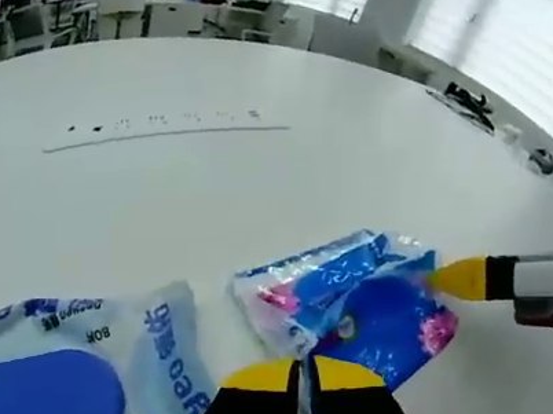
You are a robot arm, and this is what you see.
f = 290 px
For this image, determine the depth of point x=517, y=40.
1.40m
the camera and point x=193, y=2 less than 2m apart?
nope
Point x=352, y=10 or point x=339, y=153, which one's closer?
point x=339, y=153
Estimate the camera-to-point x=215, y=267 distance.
0.18m
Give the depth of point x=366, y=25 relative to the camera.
2.61m
